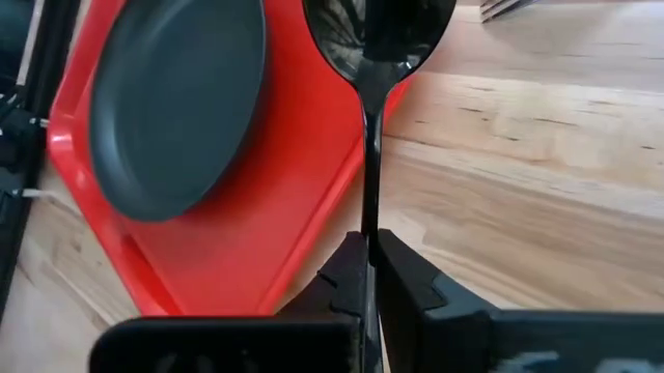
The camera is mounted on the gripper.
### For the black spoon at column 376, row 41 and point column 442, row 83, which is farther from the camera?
The more distant is point column 442, row 83.

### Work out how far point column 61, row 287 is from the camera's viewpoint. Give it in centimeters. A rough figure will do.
Somewhere near 44 cm.

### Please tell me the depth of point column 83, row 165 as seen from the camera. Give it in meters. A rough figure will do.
About 0.43 m.

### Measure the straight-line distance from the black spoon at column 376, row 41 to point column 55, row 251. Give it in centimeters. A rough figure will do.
55 cm

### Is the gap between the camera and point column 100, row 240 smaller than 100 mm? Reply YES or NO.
NO.

